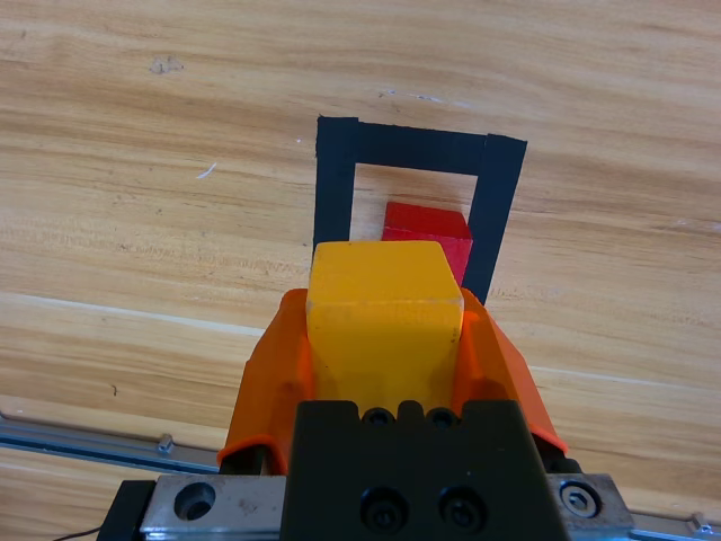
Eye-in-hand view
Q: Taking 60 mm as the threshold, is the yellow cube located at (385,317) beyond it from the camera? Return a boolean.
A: True
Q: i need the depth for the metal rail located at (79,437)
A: 327 mm
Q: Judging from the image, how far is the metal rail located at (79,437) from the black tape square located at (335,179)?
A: 278 mm
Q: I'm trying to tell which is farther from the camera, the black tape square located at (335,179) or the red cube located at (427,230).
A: The black tape square
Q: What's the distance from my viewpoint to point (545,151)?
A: 214 mm
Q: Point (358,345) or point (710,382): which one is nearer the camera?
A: Point (358,345)
